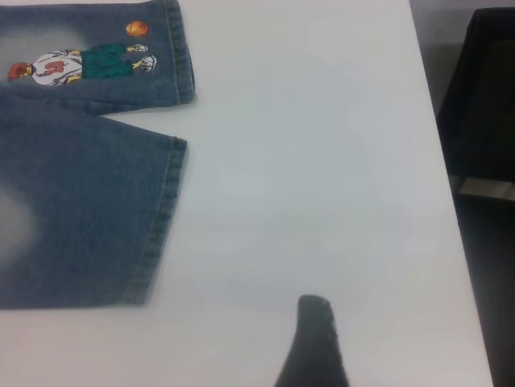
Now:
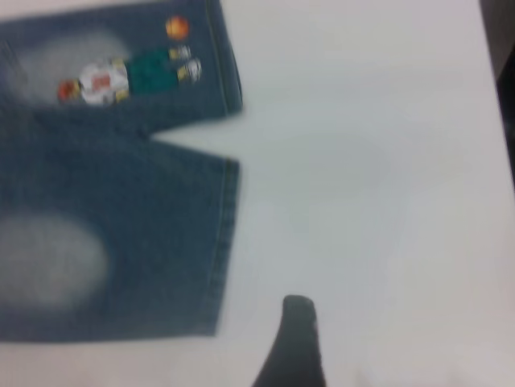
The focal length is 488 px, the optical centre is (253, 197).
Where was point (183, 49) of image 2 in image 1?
[141, 46]
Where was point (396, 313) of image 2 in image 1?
[337, 286]
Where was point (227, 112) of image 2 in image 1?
[179, 100]
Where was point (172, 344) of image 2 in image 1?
[96, 311]
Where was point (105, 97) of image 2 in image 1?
[56, 80]
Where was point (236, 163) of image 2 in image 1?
[184, 142]
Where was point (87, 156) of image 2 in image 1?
[28, 128]
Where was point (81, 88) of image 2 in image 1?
[33, 70]
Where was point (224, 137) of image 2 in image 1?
[174, 120]
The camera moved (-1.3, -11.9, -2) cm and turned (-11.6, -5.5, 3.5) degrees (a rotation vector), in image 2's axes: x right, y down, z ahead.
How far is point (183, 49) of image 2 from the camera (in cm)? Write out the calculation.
Same point in image 1: (141, 46)
Lens distortion: small
Without the rotation = (141, 46) rotated by (11.6, 5.5, -3.5) degrees = (169, -60)
Shift in y = -60 − 49 = -109 px
Pixels from centre = -60 − 197 = -257 px
Depth = (focal length × move down − pixels from centre × move ahead) / shift = (488 × (-11.9) − (-257) × (-2)) / (-109) = (-5807.2 − 514) / (-109) = -6321.2 / (-109) = 58.0 cm
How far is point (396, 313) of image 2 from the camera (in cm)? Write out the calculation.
Same point in image 1: (337, 286)
Lens distortion: small
Without the rotation = (337, 286) rotated by (11.6, 5.5, -3.5) degrees = (387, 180)
Shift in y = 180 − 313 = -133 px
Pixels from centre = 180 − 197 = -17 px
Depth = (focal length × move down − pixels from centre × move ahead) / shift = (488 × (-11.9) − (-17) × (-2)) / (-133) = (-5807.2 − 34) / (-133) = -5841.2 / (-133) = 43.9 cm
